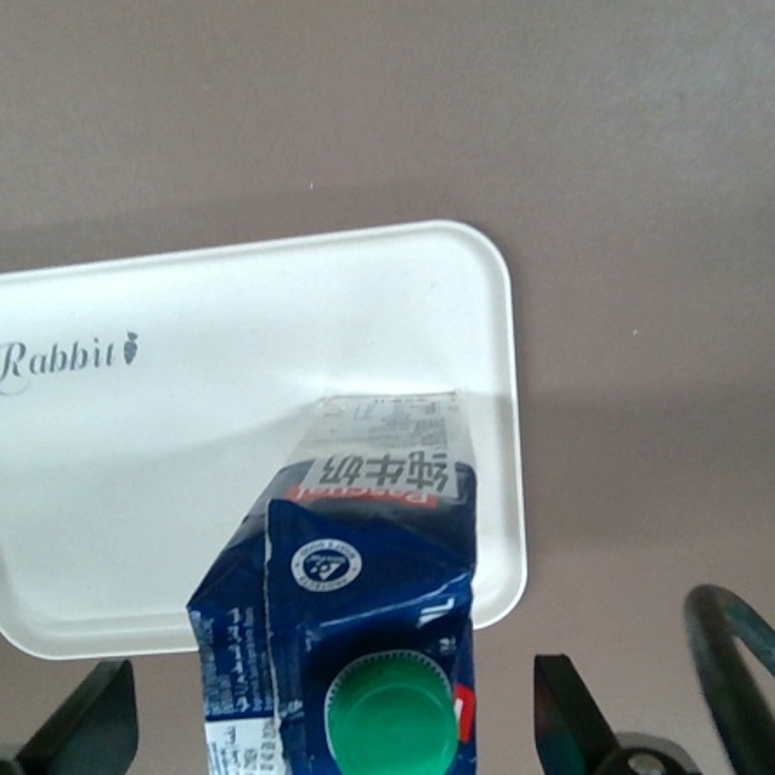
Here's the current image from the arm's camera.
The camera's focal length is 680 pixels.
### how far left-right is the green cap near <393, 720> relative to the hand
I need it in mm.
14 right

